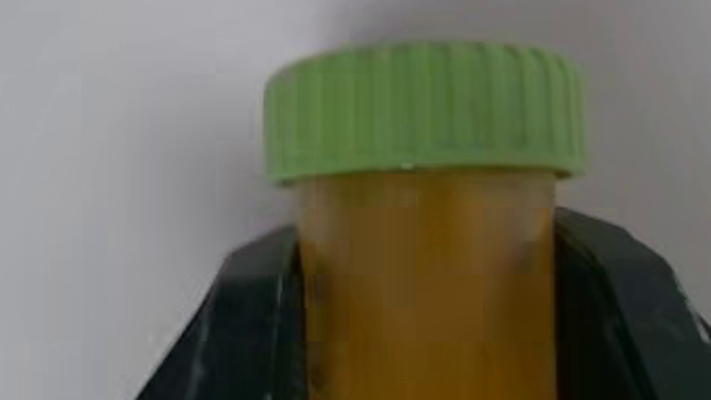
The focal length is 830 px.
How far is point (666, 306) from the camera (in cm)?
7.2
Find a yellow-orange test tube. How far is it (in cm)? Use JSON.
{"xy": [429, 363], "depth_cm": 7.7}
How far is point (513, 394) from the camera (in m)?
0.08
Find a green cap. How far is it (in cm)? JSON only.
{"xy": [425, 109], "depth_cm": 7.6}
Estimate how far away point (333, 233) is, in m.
0.08
